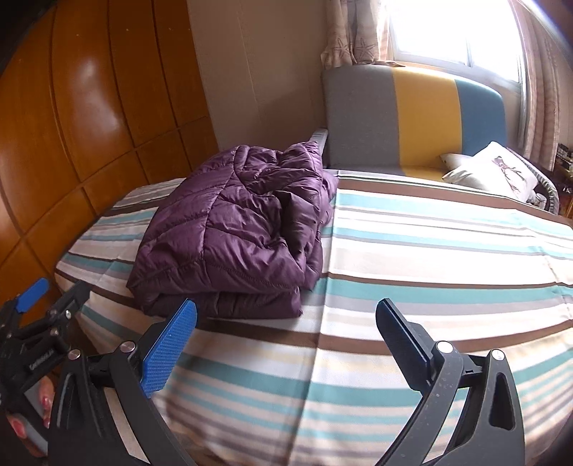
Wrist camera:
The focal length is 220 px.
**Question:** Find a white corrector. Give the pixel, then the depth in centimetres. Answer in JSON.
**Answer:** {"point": null, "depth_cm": null}

**Question:** Where in the image do you see a headboard, and how far from the camera (in centimetres)? Answer in JSON.
**Answer:** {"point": [411, 118], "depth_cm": 80.8}

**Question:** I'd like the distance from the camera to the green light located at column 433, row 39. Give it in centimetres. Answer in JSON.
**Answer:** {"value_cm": null}

**Question:** Point to the purple jacket, then give the depth in centimetres. Answer in JSON.
**Answer:** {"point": [236, 229], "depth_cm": 21.4}

